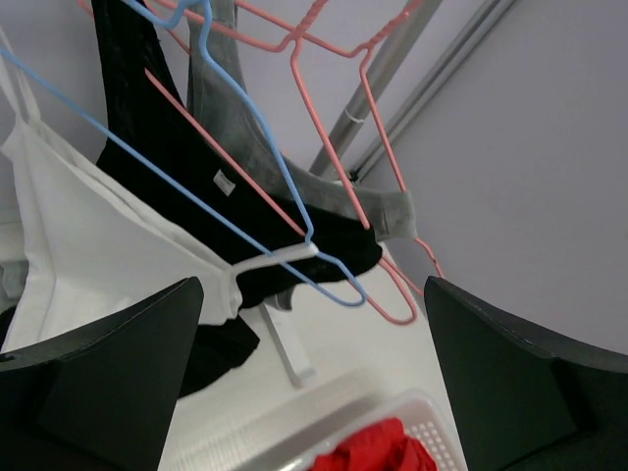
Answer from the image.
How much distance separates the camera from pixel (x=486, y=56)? 601mm
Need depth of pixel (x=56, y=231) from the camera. 387mm
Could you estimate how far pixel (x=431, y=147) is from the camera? 717mm
